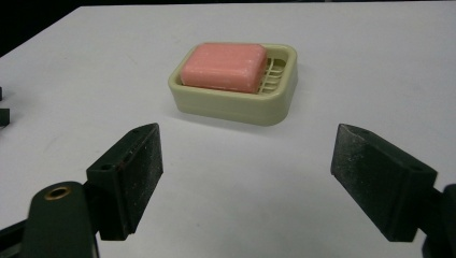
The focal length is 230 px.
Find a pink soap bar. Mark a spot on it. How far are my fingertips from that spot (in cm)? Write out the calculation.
Where the fingertips would meet: pixel (246, 142), depth ≈ 11.2 cm
Pink soap bar: pixel (224, 67), depth ≈ 21.6 cm
Forward = object depth - fingertip depth = 21.6 - 11.2 = 10.4 cm
Right of the fingertips ≈ -1.2 cm
Down from the fingertips ≈ -6.4 cm
Total distance = √(forward² + right² + down²) = √(10.4² + (-1.2)² + (-6.4)²) = 12.3 cm
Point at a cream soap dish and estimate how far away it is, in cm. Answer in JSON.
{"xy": [234, 105], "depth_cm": 21.5}
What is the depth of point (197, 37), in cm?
35.4
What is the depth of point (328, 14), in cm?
32.3
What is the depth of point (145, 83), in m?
0.303
